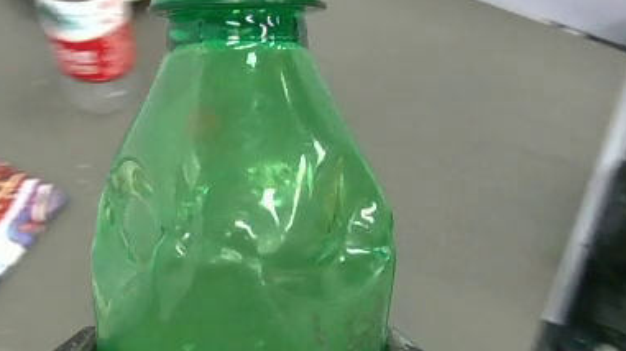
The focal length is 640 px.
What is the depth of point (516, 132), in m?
0.57
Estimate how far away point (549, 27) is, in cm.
63.8
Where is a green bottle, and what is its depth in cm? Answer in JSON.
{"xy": [245, 258], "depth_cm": 10.5}
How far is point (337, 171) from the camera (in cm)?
11.2
